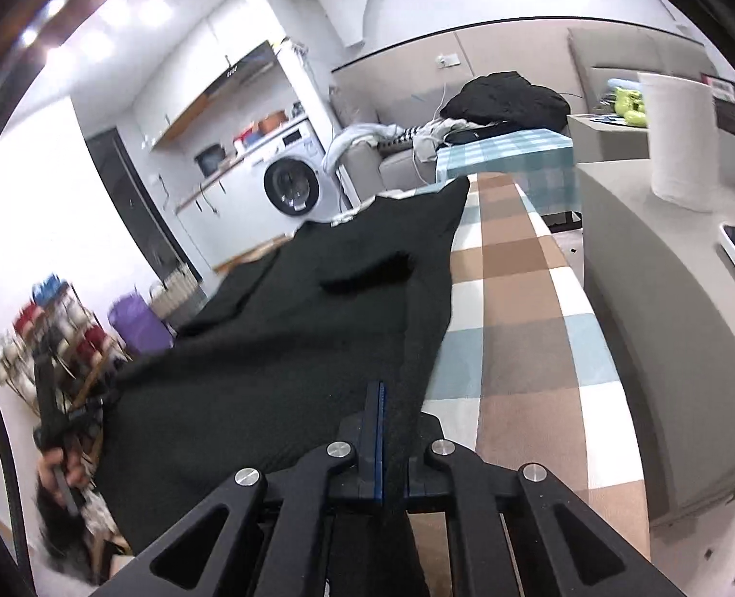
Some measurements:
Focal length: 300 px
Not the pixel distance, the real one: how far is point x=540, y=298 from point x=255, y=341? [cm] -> 29.9
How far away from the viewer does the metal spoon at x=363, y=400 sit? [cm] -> not in this picture
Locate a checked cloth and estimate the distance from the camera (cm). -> x=518, y=323, 21.6 cm
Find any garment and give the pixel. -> x=286, y=343
